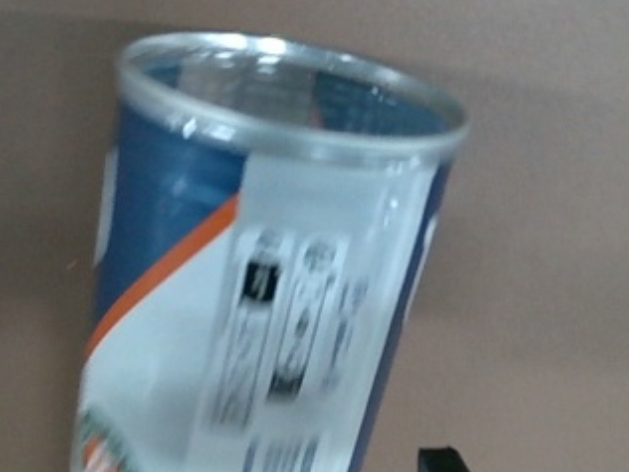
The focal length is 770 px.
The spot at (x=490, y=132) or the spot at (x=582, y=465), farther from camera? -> The spot at (x=582, y=465)
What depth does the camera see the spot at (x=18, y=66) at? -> 194 millimetres
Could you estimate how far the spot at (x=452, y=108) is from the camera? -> 202 millimetres
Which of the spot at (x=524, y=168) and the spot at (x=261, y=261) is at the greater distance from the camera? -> The spot at (x=524, y=168)
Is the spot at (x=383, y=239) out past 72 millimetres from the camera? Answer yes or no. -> Yes
